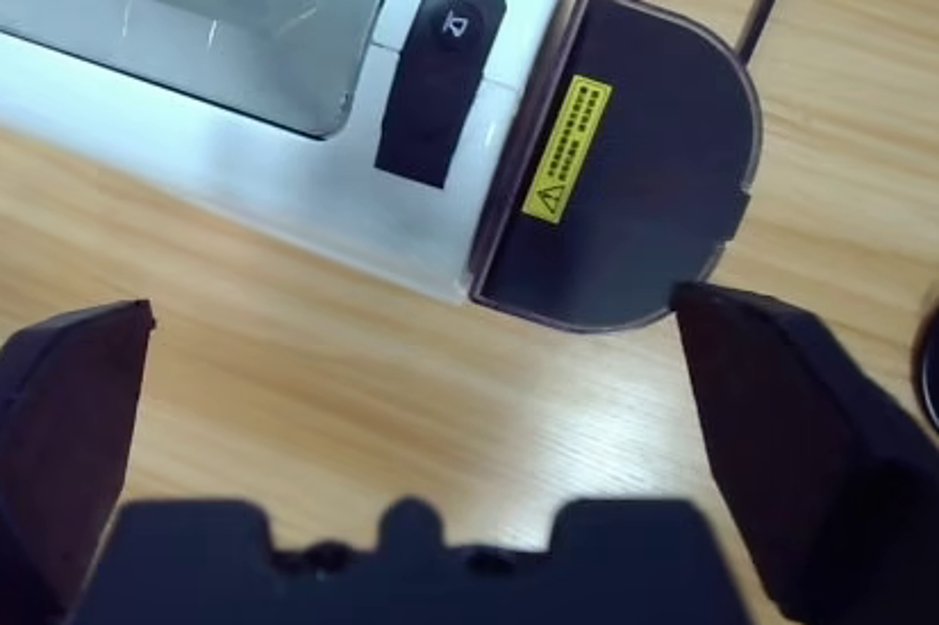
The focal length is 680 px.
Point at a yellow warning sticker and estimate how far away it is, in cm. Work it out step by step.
Position in the image: (562, 151)
Edge pixels: (539, 217), (594, 80)
Size in the image = √((594 - 539)² + (217 - 80)²) = 148 px
Actual size ≈ 4.6 cm
Depth = focal length × actual size / size in the image = 680 × 4.6 / 148 = 21.1 cm
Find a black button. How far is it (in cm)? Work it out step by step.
Position in the image: (439, 76)
Edge pixels: (396, 67), (474, 93)
Size in the image = √((474 - 396)² + (93 - 67)²) = 82 px
Actual size ≈ 2.0 cm
Depth = focal length × actual size / size in the image = 680 × 2.0 / 82 = 16.6 cm
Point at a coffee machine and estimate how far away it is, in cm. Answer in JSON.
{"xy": [276, 80], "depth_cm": 17.4}
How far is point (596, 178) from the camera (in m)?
0.214
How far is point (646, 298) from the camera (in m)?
0.216
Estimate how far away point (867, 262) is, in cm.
35.9
